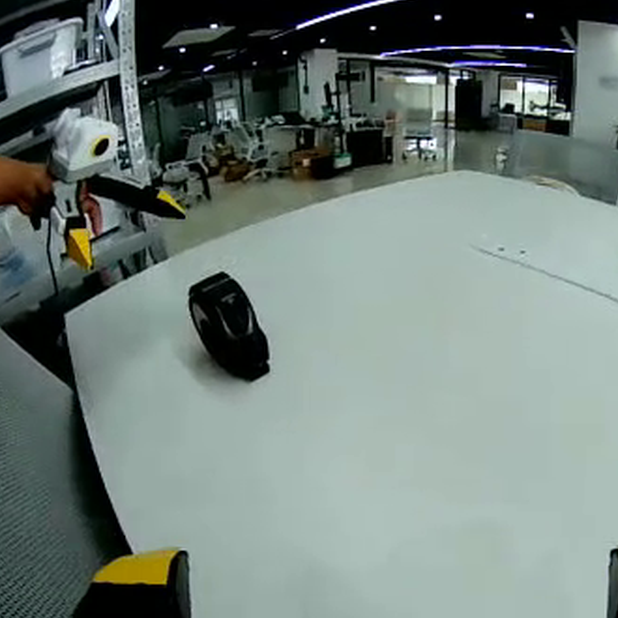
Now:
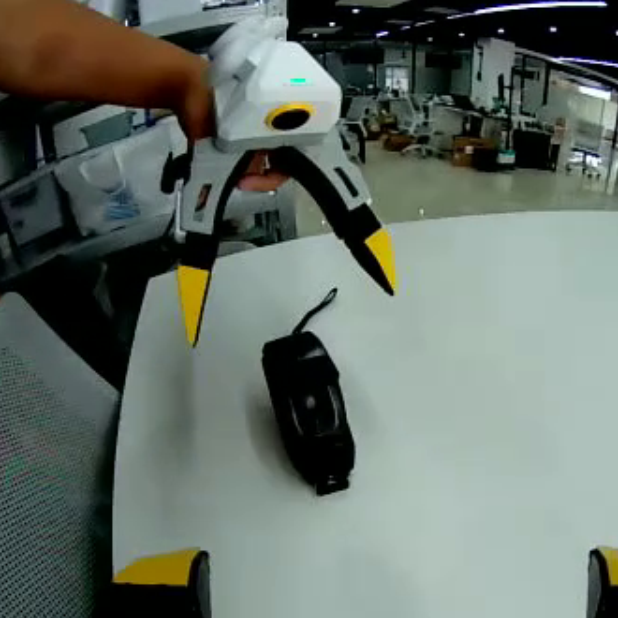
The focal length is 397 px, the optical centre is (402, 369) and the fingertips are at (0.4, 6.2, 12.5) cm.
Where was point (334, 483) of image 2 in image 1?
[258, 370]
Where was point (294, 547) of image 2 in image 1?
[237, 426]
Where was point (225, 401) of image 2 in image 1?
[161, 355]
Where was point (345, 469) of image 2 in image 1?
[264, 359]
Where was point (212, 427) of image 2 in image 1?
[157, 374]
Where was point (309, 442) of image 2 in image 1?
[238, 343]
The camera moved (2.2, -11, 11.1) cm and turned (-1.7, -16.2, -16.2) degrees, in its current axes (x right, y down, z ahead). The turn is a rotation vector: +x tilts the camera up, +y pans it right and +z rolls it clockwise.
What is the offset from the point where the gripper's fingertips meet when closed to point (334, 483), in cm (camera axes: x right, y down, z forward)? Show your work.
Match in image 1: (258, 370)
Lens distortion: small
With the camera's turn undone = (258, 370) rotated by (1.7, 16.2, 16.2) degrees = (381, 336)
Shift in y = 336 - 483 = -147 px
Pixels from centre = 336 - 369 = -33 px
Depth = (focal length * move down - pixels from centre * move ahead) / shift = (397 * (-11) - (-33) * 11.1) / (-147) = (-4367 - (-366.3)) / (-147) = -4000.7 / (-147) = 27.2 cm
Right of the camera: about -4.9 cm
Down from the camera: about 8.1 cm
Offset = (right, down, depth) - fingertips = (-4.9, 8.1, 27.2) - (0.4, 6.2, 12.5) = (-5.3, 1.9, 14.7) cm
Is that point where the fingertips would close? no
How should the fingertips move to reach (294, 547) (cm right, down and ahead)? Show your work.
Match in image 1: (237, 426)
Lens distortion: too large to triangulate
Estimated depth: about 23.3 cm
Right of the camera: about -7.0 cm
Down from the camera: about 11.6 cm
Offset = (right, down, depth) - fingertips = (-7.0, 11.6, 23.3) - (0.4, 6.2, 12.5) = (-7.4, 5.4, 10.8) cm
Is that point where the fingertips would close? no
